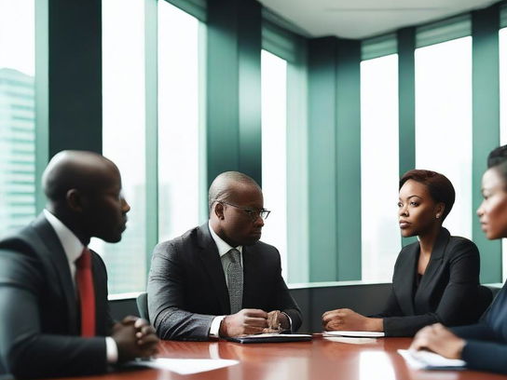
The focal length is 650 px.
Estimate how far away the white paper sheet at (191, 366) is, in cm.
203.7
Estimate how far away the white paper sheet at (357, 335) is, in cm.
286.7
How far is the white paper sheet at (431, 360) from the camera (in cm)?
204.1
